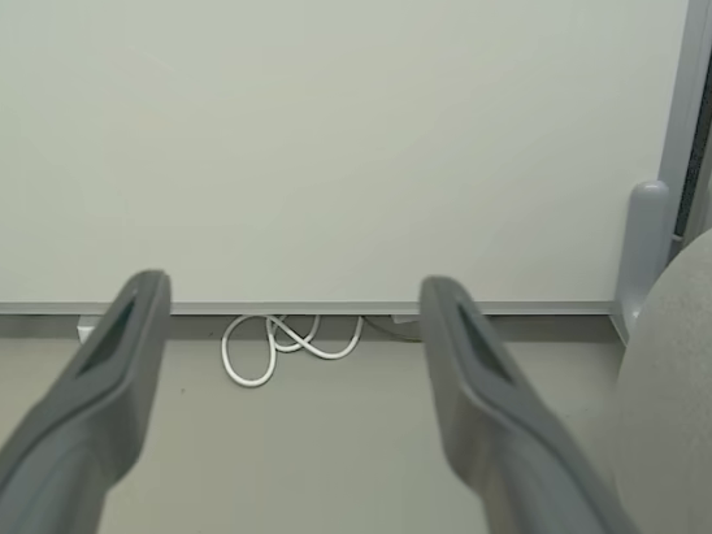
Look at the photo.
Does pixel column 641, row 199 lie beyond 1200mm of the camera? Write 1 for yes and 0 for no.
0

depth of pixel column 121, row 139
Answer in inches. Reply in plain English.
The depth of pixel column 121, row 139 is 29.2in.

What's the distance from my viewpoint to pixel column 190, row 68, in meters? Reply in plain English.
Pixel column 190, row 68 lies at roughly 0.691m from the camera.

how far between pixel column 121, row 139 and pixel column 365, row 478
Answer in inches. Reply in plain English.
Taking depth into account, pixel column 121, row 139 and pixel column 365, row 478 are 19.1in apart.

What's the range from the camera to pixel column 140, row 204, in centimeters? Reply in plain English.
The camera is separated from pixel column 140, row 204 by 78.8cm.

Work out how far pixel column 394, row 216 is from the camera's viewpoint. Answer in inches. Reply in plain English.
The range from the camera to pixel column 394, row 216 is 30.3in.

